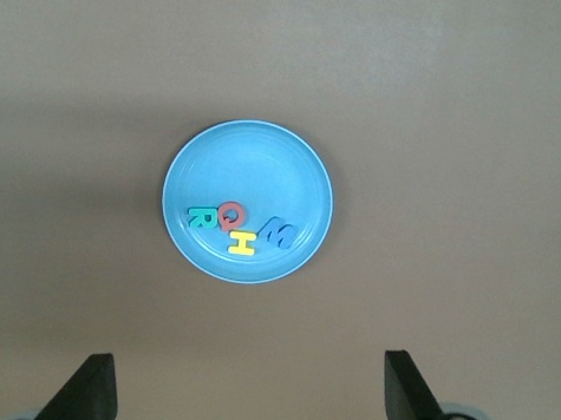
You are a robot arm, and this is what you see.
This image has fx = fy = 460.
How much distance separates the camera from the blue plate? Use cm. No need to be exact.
55

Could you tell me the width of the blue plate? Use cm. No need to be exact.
20

